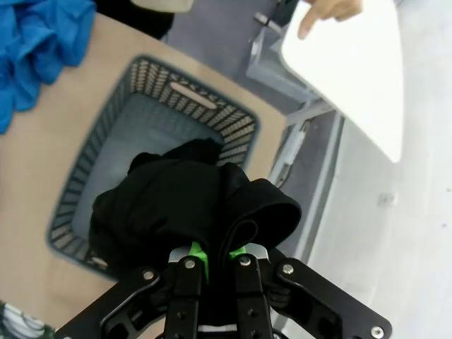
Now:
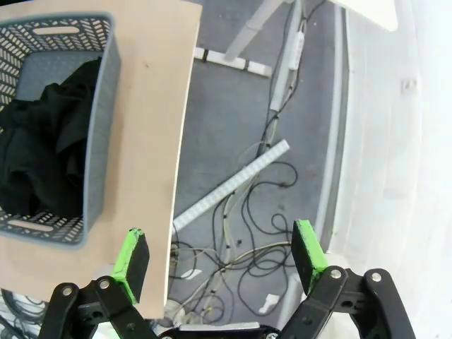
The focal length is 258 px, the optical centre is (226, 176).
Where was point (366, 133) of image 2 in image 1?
[338, 232]
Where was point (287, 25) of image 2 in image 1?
[292, 122]
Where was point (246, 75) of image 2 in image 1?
hidden
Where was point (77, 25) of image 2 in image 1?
[219, 106]
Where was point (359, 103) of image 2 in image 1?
[337, 205]
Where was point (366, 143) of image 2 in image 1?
[337, 241]
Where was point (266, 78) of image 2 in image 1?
hidden
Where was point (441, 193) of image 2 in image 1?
[397, 290]
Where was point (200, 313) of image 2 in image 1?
out of view
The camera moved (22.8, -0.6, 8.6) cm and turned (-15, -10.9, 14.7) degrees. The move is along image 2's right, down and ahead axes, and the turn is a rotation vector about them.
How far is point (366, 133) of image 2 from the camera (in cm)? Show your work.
Same point in image 1: (338, 232)
Lens distortion: too large to triangulate
Depth by eye ~ 126.5 cm
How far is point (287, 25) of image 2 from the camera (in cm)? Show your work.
Same point in image 1: (292, 122)
Lens distortion: too large to triangulate
Depth by eye ~ 137.8 cm
